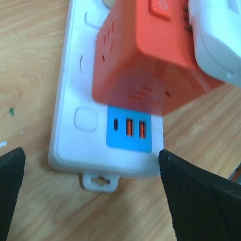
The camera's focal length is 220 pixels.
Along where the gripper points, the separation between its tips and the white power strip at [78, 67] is 1.9 inches.
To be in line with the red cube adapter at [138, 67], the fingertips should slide 0.9 inches to the right.
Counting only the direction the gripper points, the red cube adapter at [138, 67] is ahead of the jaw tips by 0.4 inches.
